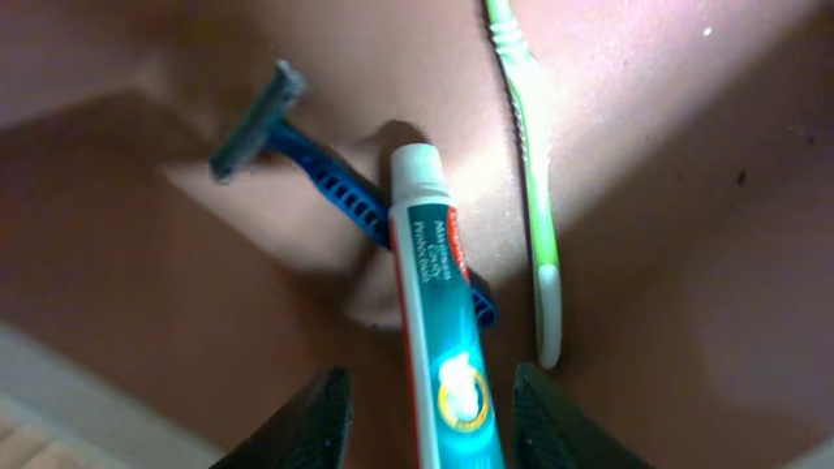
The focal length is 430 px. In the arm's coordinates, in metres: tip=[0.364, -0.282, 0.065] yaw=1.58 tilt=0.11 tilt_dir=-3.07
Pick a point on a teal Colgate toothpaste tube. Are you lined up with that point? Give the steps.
Teal Colgate toothpaste tube: at (456, 430)
Going straight down, the gripper lands at: (416, 338)
Offset right in the image ≈ 0.011 m
Offset up in the image ≈ -0.018 m
Image right, in the arm's axes = (cos(yaw), sin(yaw)) = (cos(1.58), sin(1.58)) = (-0.009, 1.000)
Image up, in the arm's axes = (-sin(yaw), cos(yaw)) = (-1.000, -0.009)
Move = offset right × image right + offset up × image up = 0.011 × (-0.009, 1.000) + (-0.018) × (-1.000, -0.009) = (0.018, 0.011) m
Goal = tip + move = (0.364, -0.282) + (0.018, 0.011) = (0.382, -0.271) m
Distance to move = √(0.018² + 0.011²) = 0.021 m
Lined up (within 0.02 m)? 0.021 ≥ 0.02, so no
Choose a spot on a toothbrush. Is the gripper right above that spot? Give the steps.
Toothbrush: at (519, 65)
Going straight down, the gripper lands at: (416, 338)
Offset right in the image ≈ 0.032 m
Offset up in the image ≈ 0.070 m
Image right, in the arm's axes = (cos(yaw), sin(yaw)) = (cos(1.58), sin(1.58)) = (-0.009, 1.000)
Image up, in the arm's axes = (-sin(yaw), cos(yaw)) = (-1.000, -0.009)
Move = offset right × image right + offset up × image up = 0.032 × (-0.009, 1.000) + 0.070 × (-1.000, -0.009) = (-0.070, 0.031) m
Goal = tip + move = (0.364, -0.282) + (-0.070, 0.031) = (0.294, -0.251) m
Distance to move = √((-0.070)² + 0.031²) = 0.077 m
Lined up (within 0.02 m)? 0.077 ≥ 0.02, so no
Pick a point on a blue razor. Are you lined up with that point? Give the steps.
Blue razor: at (262, 132)
Going straight down, the gripper lands at: (416, 338)
Offset right in the image ≈ -0.050 m
Offset up in the image ≈ 0.049 m
Image right, in the arm's axes = (cos(yaw), sin(yaw)) = (cos(1.58), sin(1.58)) = (-0.009, 1.000)
Image up, in the arm's axes = (-sin(yaw), cos(yaw)) = (-1.000, -0.009)
Move = offset right × image right + offset up × image up = -0.050 × (-0.009, 1.000) + 0.049 × (-1.000, -0.009) = (-0.049, -0.050) m
Goal = tip + move = (0.364, -0.282) + (-0.049, -0.050) = (0.315, -0.332) m
Distance to move = √((-0.049)² + (-0.050)²) = 0.070 m
Lined up (within 0.02 m)? 0.070 ≥ 0.02, so no
